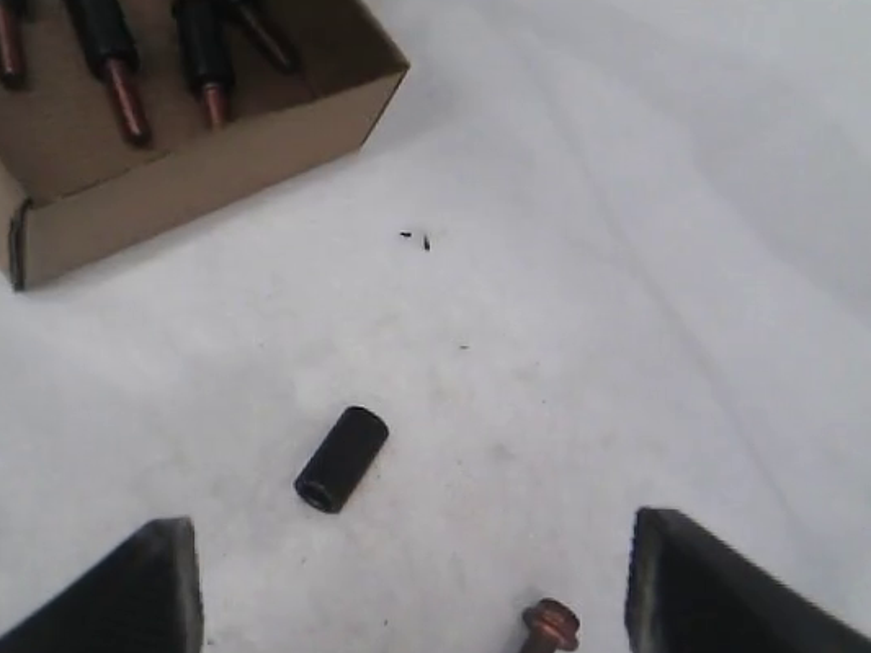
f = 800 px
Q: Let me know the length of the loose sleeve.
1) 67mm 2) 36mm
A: 2) 36mm
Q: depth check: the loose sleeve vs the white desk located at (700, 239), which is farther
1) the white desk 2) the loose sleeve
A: 1) the white desk
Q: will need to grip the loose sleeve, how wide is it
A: 17mm.
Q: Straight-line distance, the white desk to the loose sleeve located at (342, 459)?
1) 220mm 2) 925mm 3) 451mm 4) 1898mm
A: 1) 220mm
